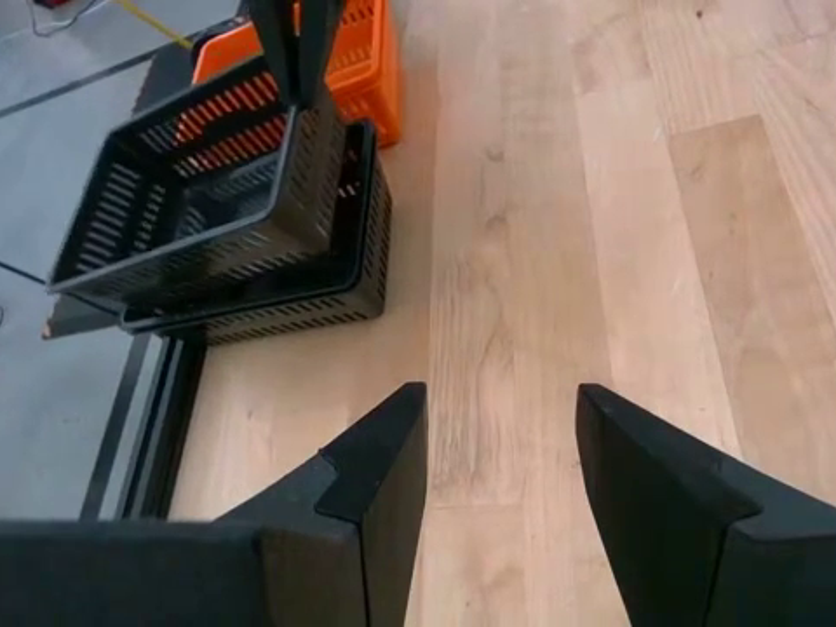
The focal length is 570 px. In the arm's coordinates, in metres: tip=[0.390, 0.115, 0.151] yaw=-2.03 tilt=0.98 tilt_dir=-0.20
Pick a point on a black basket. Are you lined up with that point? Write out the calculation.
Black basket: at (263, 286)
Where the gripper would land if lowered straight down: (612, 558)
Error right in the picture ≈ -0.146 m
Error up in the picture ≈ 0.130 m
Picture right, in the arm's axes = (cos(yaw), sin(yaw)) = (cos(-2.03), sin(-2.03)) = (-0.443, -0.896)
Picture up, in the arm's axes = (-sin(yaw), cos(yaw)) = (0.896, -0.443)
Move = error right × picture right + error up × picture up = -0.146 × (-0.443, -0.896) + 0.130 × (0.896, -0.443) = (0.181, 0.073) m
Target = tip + move = (0.390, 0.115) + (0.181, 0.073) = (0.571, 0.188) m
Length of the move = √(0.181² + 0.073²) = 0.195 m
Lined up (within 0.02 m)? 0.195 ≥ 0.02, so no
